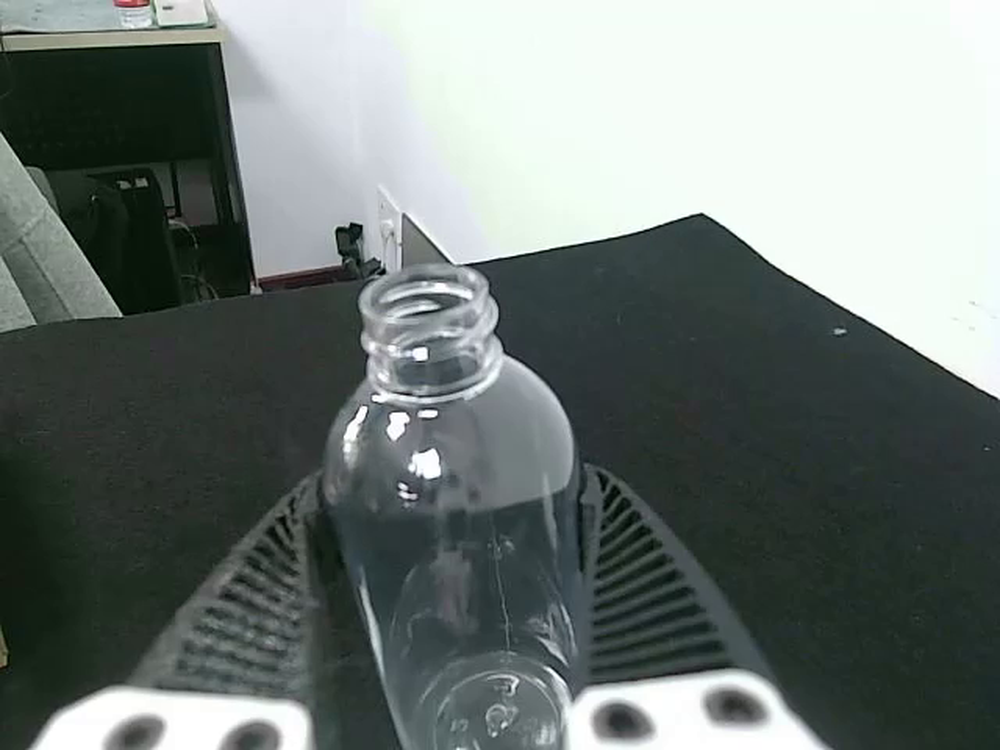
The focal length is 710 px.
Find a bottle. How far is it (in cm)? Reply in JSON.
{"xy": [453, 467], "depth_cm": 10.8}
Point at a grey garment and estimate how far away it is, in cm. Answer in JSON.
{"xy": [47, 264], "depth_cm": 59.5}
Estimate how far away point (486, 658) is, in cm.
12.1
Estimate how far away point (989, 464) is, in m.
0.350
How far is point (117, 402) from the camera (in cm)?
37.8
